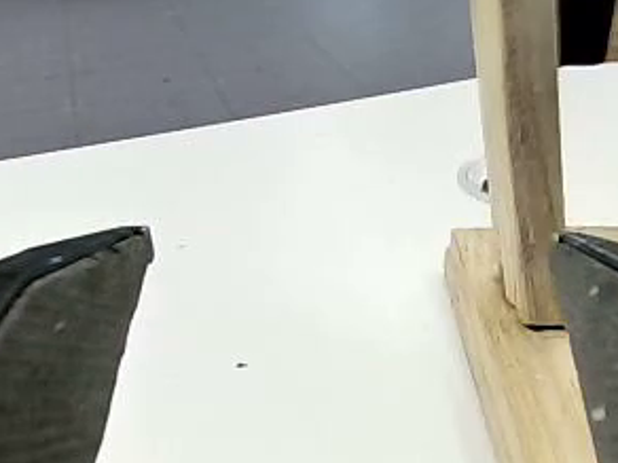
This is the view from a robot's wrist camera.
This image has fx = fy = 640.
- From where this photo was taken, how far away is the surface at <34, 335> in centimetres?
- That's 7.2 cm.
- am i right that the surface at <326, 379> is further from camera than the surface at <49, 294>
True or false?
- true
- Find the distance between the surface at <242, 415> and the camera. (Unit: centimetres)
- Around 23.4 cm.
- How far away from the viewer does the surface at <94, 292> sit in centimetres?
- Maybe 8.6 cm.
- Tell me how far it is between the surface at <94, 292> and the surface at <49, 294>. (Unit: centimetres)
- Just about 1.1 cm.
- From this vantage point, how far off is the surface at <24, 447> in centimetres?
- Estimated at 7.0 cm.
- What's the camera depth reading for the surface at <104, 366> in centimetres?
- Approximately 8.9 cm.
